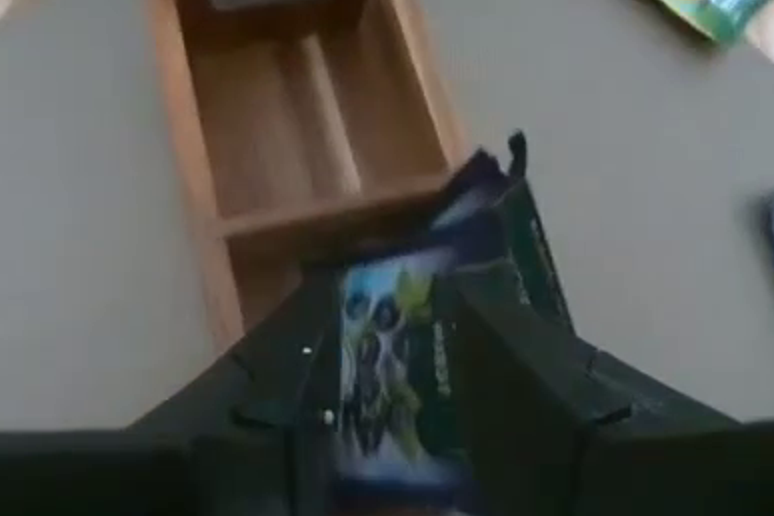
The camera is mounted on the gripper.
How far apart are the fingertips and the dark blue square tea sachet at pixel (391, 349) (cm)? Around 4.2 cm
